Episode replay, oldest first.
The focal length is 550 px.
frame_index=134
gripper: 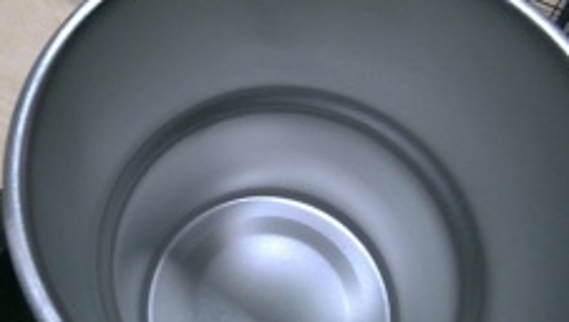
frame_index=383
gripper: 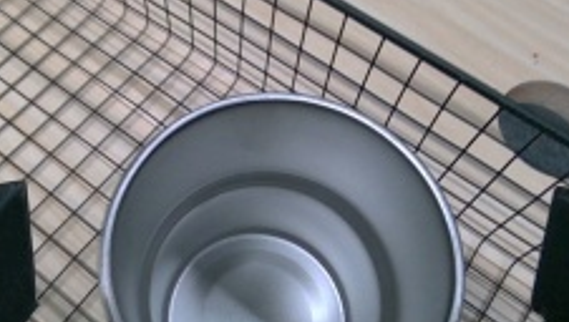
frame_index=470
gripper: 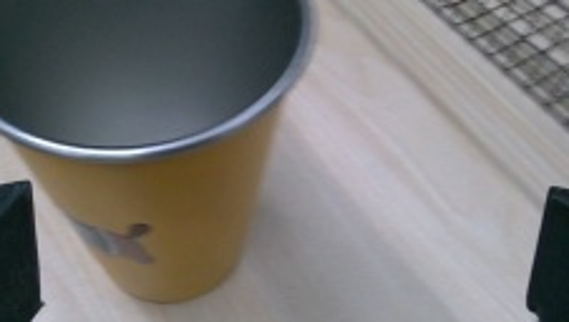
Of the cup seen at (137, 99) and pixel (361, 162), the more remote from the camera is pixel (361, 162).
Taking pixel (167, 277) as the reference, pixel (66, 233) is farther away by 4.0 cm.
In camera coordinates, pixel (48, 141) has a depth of 10.1 cm.
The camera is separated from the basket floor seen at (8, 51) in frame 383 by 23.2 cm.
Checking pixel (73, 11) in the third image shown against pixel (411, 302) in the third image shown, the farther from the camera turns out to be pixel (411, 302) in the third image shown.
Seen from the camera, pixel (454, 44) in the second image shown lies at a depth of 26.1 cm.
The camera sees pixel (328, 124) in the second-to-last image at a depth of 13.9 cm.
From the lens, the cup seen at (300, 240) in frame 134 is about 11.6 cm away.
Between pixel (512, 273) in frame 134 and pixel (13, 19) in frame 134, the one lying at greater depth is pixel (13, 19) in frame 134.
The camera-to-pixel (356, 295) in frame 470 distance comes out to 21.2 cm.
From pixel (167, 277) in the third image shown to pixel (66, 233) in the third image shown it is 6.5 cm.
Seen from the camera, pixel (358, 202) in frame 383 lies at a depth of 15.0 cm.
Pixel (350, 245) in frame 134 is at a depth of 11.4 cm.
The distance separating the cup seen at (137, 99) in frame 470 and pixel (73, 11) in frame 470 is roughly 4.0 cm.
